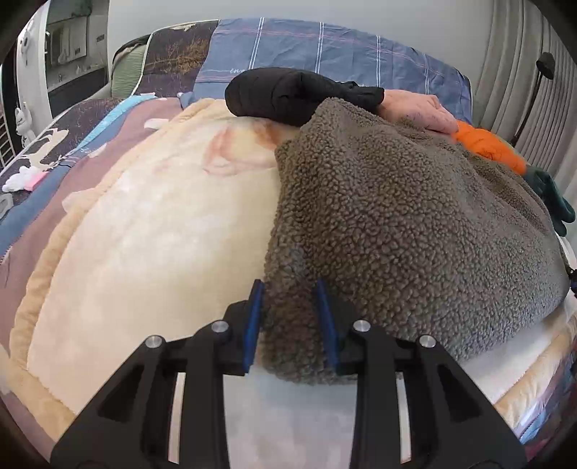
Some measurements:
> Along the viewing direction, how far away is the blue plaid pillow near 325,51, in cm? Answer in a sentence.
In camera coordinates, the blue plaid pillow near 325,51 has a depth of 83.2 cm.
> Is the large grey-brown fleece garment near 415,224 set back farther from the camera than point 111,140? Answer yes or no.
No
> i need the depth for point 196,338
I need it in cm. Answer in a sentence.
The camera is separated from point 196,338 by 6.9 cm.
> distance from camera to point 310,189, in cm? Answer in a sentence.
Point 310,189 is at a depth of 15.5 cm.
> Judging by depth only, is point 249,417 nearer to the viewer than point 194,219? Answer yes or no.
Yes
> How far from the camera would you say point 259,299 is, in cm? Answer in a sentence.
The camera sees point 259,299 at a depth of 10.7 cm.
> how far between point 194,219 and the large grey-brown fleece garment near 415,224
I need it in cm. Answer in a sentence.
Measured point to point, point 194,219 and the large grey-brown fleece garment near 415,224 are 18.0 cm apart.
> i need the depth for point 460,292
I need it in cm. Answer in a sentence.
Relative to the camera, point 460,292 sits at a depth of 10.0 cm.
